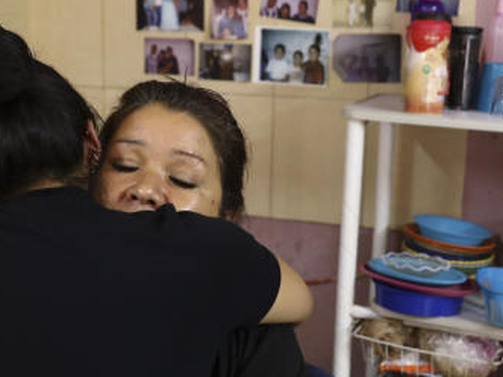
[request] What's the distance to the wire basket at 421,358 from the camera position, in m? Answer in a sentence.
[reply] From where the picture was taken, the wire basket at 421,358 is about 2.33 meters away.
